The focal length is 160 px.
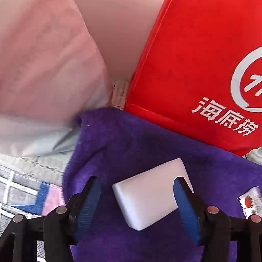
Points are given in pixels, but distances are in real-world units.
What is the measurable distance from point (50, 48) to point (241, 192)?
0.319 meters

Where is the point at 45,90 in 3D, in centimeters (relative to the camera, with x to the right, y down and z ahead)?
(-5.4, -2.6, 8.6)

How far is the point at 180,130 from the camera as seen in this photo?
0.187 metres

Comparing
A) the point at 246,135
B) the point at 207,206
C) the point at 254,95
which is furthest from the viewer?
the point at 246,135

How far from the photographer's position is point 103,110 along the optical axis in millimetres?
154

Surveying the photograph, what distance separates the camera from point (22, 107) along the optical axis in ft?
0.251

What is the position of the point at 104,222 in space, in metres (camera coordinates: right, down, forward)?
(-0.026, 0.087, 0.129)

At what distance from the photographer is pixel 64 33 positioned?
0.076m

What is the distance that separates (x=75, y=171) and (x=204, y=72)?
5.61 inches

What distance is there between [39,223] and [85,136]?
79 mm

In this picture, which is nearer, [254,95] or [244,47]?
[244,47]

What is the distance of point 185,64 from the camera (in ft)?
0.375

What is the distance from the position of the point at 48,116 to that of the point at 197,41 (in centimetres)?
12.4

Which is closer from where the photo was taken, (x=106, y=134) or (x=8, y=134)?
(x=8, y=134)

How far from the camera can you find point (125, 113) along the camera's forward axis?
17.6 centimetres

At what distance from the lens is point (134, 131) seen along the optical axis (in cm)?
17.2

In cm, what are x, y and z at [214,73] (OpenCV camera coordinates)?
(7.0, -5.0, 11.2)

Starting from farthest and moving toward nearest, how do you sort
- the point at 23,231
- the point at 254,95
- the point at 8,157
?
the point at 8,157, the point at 254,95, the point at 23,231

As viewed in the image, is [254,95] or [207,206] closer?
[207,206]

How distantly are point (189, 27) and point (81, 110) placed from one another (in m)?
0.111

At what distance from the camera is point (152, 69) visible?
5.04 inches

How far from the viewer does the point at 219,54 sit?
0.097 m

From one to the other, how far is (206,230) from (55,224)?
2.98 inches
